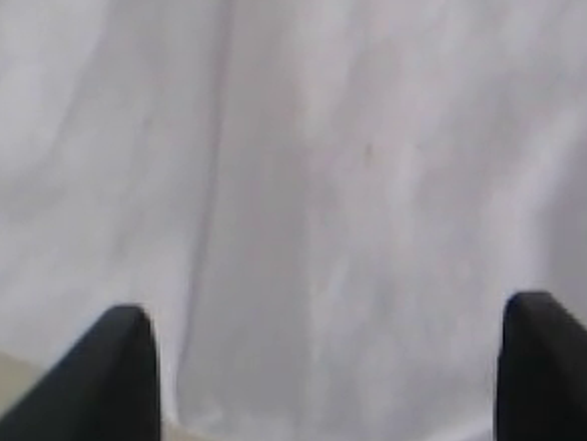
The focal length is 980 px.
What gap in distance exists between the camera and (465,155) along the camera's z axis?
194 mm

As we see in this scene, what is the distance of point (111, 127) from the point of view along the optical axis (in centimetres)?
22.0

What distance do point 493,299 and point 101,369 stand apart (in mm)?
110

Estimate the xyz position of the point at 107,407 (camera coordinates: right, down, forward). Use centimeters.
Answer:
(-1.8, 1.8, 9.8)

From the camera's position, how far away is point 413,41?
19.3 cm

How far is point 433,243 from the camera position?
19.7 centimetres

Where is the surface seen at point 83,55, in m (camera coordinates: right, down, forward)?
(-0.047, -0.037, 0.220)

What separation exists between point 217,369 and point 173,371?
0.011 meters

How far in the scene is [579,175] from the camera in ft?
0.617

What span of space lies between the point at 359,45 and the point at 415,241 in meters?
0.041

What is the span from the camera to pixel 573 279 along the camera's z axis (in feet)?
0.623

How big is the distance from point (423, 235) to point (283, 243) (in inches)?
1.14

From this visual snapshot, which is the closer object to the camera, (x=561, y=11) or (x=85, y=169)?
(x=561, y=11)

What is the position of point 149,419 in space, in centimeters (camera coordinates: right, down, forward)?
(-1.6, 2.2, 11.5)

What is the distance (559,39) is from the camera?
0.186m

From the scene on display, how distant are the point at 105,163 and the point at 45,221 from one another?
0.020 metres

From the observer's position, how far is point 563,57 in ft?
0.611

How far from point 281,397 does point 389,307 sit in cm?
3.0

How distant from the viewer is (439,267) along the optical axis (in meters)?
0.197
